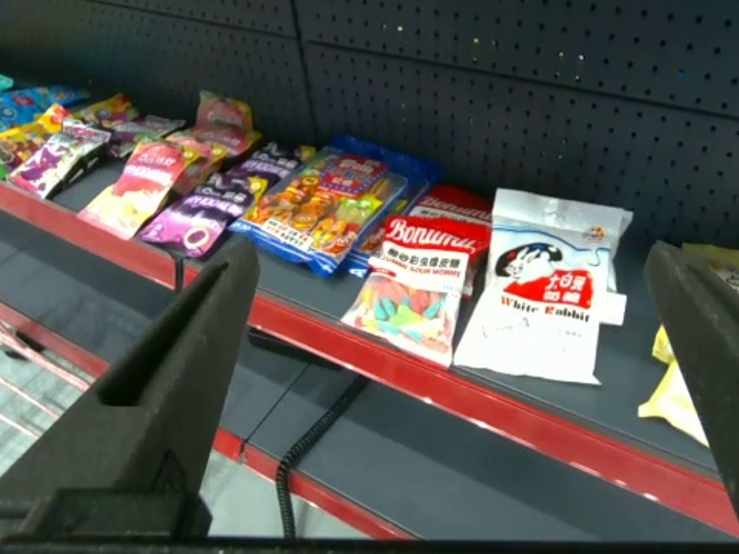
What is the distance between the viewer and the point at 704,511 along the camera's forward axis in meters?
0.420

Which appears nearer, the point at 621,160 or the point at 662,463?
the point at 662,463

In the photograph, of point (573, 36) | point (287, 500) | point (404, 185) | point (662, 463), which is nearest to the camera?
point (662, 463)

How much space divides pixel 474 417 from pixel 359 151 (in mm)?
418

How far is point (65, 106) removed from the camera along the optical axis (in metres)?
1.003

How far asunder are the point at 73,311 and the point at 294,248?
798 mm

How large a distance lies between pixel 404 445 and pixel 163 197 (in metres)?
0.550

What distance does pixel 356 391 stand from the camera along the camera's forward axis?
3.108 feet

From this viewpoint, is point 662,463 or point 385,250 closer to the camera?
point 662,463

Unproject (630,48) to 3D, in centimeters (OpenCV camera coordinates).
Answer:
(26.8, -23.5, 49.7)

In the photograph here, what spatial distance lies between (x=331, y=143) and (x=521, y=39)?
31.8cm

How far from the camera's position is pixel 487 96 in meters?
0.616

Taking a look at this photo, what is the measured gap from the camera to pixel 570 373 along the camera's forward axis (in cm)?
47.6

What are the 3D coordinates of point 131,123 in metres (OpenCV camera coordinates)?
(-0.417, -0.271, 0.931)

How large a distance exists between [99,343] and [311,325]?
734 millimetres

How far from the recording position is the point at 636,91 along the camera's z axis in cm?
52.1

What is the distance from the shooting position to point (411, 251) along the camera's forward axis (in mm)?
573

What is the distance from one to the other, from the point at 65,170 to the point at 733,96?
0.877m

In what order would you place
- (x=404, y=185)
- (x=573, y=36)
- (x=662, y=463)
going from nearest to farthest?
1. (x=662, y=463)
2. (x=573, y=36)
3. (x=404, y=185)

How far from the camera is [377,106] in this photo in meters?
0.714

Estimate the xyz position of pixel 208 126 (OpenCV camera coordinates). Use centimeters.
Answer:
(-26.9, -25.4, 88.1)

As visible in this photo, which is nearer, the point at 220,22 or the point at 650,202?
the point at 650,202

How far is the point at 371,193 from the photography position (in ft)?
2.188
